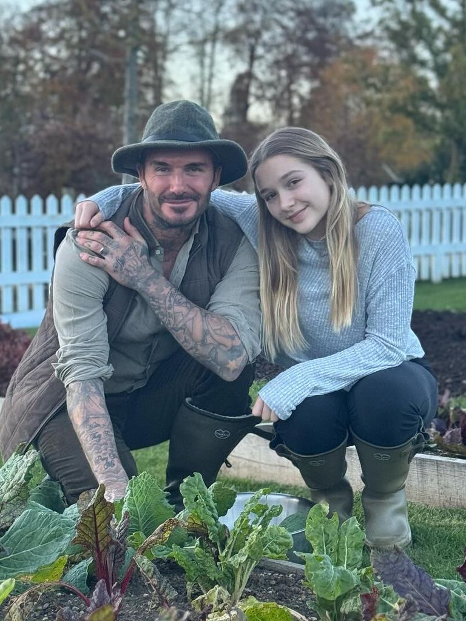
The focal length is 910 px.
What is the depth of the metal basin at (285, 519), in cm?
327.7
